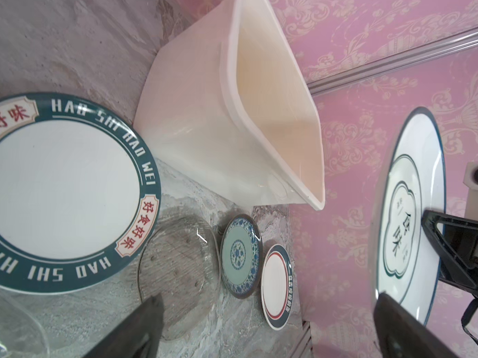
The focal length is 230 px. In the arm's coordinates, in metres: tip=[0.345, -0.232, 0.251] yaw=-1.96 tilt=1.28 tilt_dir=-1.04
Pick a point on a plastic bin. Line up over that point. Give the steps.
Plastic bin: pixel (227, 119)
Where the gripper would land: (23, 293)
Offset right in the picture ≈ 0.061 m
Offset up in the picture ≈ 0.151 m
Picture right, in the arm's axes = (cos(yaw), sin(yaw)) = (cos(-1.96), sin(-1.96)) = (-0.379, -0.925)
Picture up, in the arm's axes = (-sin(yaw), cos(yaw)) = (0.925, -0.379)
Move = offset right · picture right + offset up · picture up = 0.061 · (-0.379, -0.925) + 0.151 · (0.925, -0.379) = (0.117, -0.114) m
Goal = tip + move = (0.345, -0.232) + (0.117, -0.114) = (0.462, -0.346) m
Distance to move = √(0.117² + (-0.114)²) = 0.163 m
Lined up already (within 0.02 m)? 0.163 ≥ 0.02, so no
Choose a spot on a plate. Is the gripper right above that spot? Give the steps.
Plate: pixel (53, 190)
Where the gripper would land: (23, 293)
Offset right in the picture ≈ 0.000 m
Offset up in the picture ≈ 0.084 m
Picture right, in the arm's axes = (cos(yaw), sin(yaw)) = (cos(-1.96), sin(-1.96)) = (-0.379, -0.925)
Picture up, in the arm's axes = (-sin(yaw), cos(yaw)) = (0.925, -0.379)
Move = offset right · picture right + offset up · picture up = 0.000 · (-0.379, -0.925) + 0.084 · (0.925, -0.379) = (0.078, -0.032) m
Goal = tip + move = (0.345, -0.232) + (0.078, -0.032) = (0.423, -0.264) m
Distance to move = √(0.078² + (-0.032)²) = 0.084 m
Lined up (within 0.02 m)? 0.084 ≥ 0.02, so no
